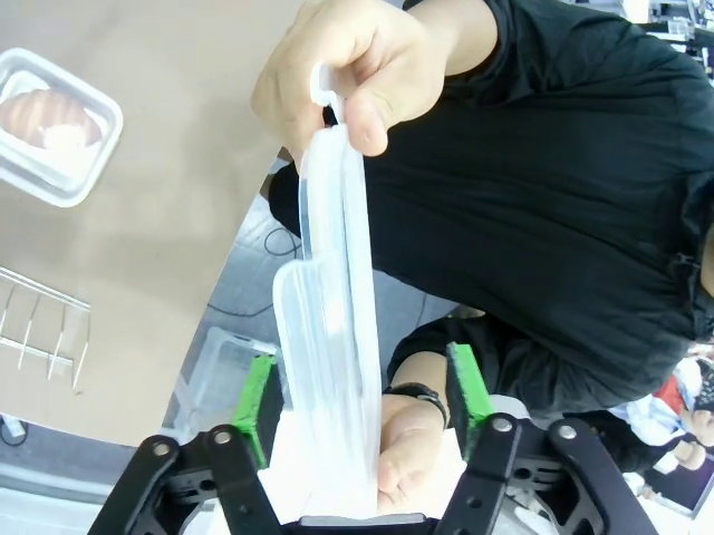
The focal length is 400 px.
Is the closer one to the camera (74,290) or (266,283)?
(74,290)

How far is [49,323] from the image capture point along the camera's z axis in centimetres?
42.5

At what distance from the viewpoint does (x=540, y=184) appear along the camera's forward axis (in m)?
0.405

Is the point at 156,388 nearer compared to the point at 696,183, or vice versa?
the point at 696,183

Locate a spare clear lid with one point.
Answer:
(336, 323)

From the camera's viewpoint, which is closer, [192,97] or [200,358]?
[192,97]

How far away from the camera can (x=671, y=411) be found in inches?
52.01

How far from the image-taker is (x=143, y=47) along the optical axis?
1.330 feet

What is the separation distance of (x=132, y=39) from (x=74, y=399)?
49.6 centimetres

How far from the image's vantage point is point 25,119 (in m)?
0.314

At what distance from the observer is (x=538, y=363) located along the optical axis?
0.453m

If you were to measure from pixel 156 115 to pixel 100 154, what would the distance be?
9.8 centimetres

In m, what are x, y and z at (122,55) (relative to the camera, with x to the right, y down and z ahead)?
(-0.294, -0.278, 0.393)

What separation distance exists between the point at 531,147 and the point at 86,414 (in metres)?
0.687

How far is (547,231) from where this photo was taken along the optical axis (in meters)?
0.412

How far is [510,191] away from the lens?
428 mm

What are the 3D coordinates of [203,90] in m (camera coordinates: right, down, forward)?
(-0.203, -0.246, 0.473)

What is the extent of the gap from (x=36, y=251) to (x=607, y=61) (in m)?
0.706
